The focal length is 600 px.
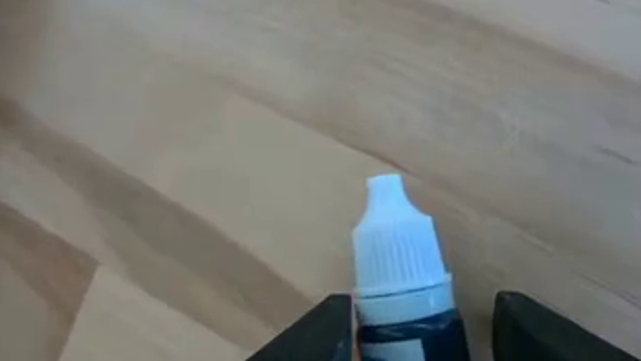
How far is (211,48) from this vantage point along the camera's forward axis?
0.126 m

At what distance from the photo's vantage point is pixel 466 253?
106 millimetres

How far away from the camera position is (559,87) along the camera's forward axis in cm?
10.3

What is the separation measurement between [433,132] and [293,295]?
42 mm

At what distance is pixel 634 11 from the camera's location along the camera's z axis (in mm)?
100

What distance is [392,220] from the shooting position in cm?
10.2

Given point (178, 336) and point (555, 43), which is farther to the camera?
point (178, 336)

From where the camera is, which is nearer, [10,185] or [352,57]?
[352,57]

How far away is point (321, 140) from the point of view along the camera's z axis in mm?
117

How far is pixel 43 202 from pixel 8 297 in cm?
2.4

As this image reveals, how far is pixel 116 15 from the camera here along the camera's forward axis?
13.4 centimetres

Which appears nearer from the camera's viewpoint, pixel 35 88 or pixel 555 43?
pixel 555 43

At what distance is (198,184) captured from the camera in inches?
4.92

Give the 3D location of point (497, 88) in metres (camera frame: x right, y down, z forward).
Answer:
(0.032, -0.016, 0.107)

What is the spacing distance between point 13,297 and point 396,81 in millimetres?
100

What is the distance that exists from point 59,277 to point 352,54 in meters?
0.082

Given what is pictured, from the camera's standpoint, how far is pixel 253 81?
0.122m

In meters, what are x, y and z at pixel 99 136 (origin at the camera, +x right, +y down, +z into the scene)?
(-0.048, -0.009, 0.134)

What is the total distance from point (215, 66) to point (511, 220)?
0.220ft

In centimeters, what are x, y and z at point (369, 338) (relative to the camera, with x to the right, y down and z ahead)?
(0.8, 2.7, 10.0)

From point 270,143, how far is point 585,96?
0.060 meters
